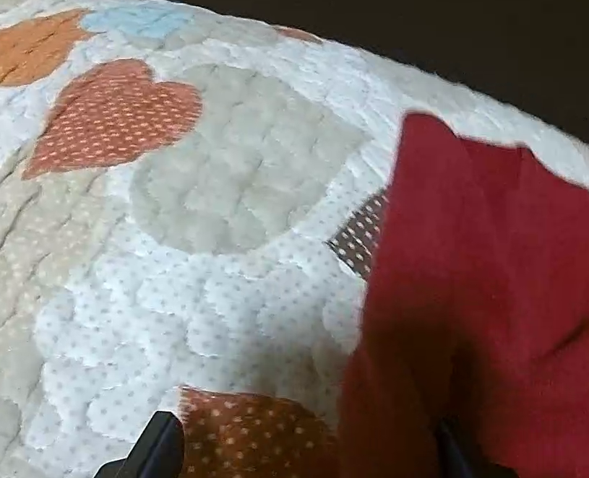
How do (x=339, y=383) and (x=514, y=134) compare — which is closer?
(x=339, y=383)

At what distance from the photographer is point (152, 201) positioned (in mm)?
182

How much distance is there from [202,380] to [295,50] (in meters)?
0.23

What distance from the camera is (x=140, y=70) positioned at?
241 mm

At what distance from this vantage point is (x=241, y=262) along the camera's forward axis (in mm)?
171

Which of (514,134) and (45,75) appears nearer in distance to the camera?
(45,75)

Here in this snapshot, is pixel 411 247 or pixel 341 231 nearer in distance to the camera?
pixel 411 247

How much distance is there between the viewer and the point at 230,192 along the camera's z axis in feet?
0.63

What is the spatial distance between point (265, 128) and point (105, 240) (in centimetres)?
9.9

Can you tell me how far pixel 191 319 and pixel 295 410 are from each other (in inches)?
1.92

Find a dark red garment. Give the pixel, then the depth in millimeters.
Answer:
[562,349], 148 millimeters

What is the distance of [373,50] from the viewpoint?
355 millimetres

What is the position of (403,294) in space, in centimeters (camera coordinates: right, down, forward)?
(3.5, 1.7, 13.8)

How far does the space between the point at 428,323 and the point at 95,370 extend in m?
0.11

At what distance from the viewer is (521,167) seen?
20.5 centimetres

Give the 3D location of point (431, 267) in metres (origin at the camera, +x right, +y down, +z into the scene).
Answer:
(0.046, 0.009, 0.144)

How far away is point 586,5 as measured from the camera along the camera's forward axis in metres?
0.27

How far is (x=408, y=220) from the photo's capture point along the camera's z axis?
0.506ft
